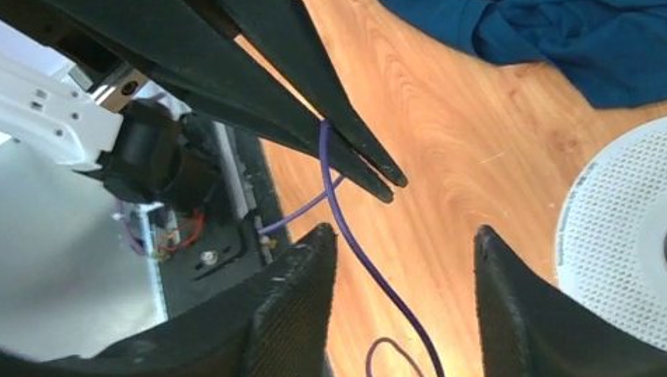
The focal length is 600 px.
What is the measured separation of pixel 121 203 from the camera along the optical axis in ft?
2.439

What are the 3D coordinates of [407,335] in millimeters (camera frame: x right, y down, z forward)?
(65, 125, 517)

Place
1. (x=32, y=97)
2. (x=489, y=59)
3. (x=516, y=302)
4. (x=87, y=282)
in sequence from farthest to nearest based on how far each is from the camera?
(x=87, y=282)
(x=489, y=59)
(x=32, y=97)
(x=516, y=302)

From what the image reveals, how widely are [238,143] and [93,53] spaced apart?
19.88 inches

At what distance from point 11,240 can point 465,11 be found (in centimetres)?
63.2

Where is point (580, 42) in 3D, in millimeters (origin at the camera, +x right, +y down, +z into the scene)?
(211, -124, 484)

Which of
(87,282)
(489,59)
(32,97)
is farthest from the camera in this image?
(87,282)

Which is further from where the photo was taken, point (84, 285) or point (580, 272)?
point (84, 285)

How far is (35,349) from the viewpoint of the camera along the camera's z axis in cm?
73.4

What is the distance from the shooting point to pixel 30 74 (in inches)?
19.83

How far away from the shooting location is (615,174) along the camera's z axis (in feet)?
1.330

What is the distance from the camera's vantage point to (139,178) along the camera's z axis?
1.858 ft

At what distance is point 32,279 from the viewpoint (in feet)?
2.556

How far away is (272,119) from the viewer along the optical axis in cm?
16.0

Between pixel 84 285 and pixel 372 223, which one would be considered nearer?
pixel 372 223

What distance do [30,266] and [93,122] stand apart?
13.09 inches

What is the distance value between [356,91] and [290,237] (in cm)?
16.5

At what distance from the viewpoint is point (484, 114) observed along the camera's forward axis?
55.0 centimetres

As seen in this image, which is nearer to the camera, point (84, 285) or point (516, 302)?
point (516, 302)

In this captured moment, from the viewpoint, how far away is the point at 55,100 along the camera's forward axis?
517 mm

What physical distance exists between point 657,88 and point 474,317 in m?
0.245

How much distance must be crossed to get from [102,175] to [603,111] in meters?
0.442

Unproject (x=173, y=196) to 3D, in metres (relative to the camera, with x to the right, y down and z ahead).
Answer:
(-0.154, 0.007, 0.626)
